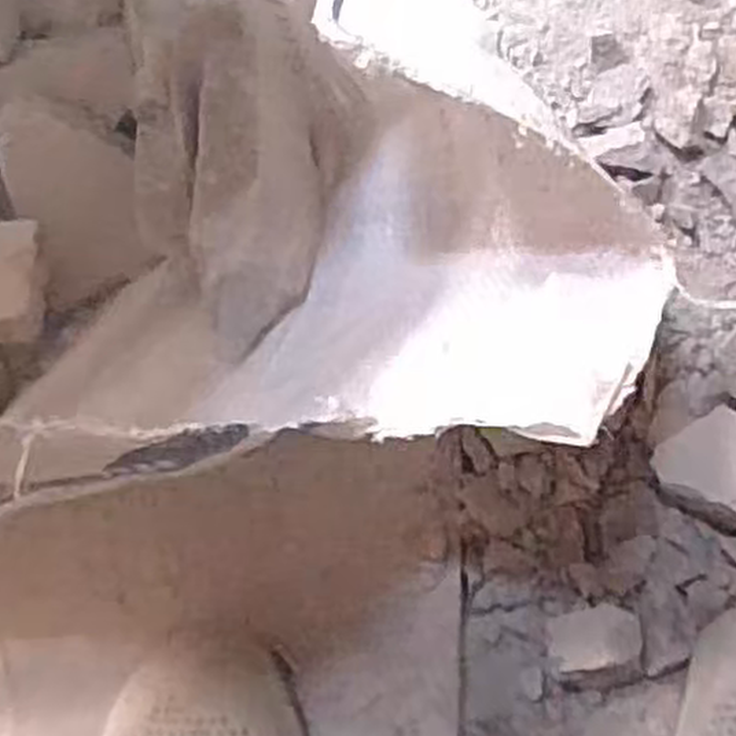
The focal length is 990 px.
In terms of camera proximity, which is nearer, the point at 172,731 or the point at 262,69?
the point at 262,69

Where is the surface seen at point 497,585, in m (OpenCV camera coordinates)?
(0.078, 0.123, 0.595)

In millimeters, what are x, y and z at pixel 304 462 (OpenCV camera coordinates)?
(-33, 51, 597)

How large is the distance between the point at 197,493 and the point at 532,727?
23.6cm

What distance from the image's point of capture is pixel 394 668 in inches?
23.56

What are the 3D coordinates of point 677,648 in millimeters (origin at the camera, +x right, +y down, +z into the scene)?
(178, 159, 575)

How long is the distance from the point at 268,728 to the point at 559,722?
0.537 feet

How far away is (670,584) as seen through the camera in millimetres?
556

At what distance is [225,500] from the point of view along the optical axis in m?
0.61

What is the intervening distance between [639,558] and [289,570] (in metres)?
0.20

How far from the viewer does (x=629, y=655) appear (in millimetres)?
566

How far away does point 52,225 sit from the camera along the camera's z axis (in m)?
0.56

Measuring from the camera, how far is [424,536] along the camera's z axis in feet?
1.92

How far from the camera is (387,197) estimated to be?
1.834 feet

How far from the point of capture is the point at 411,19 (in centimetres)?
41.4

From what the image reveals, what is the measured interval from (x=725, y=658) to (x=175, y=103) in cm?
41.2

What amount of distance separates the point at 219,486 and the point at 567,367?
0.860ft

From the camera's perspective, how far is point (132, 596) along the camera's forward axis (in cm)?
62.9
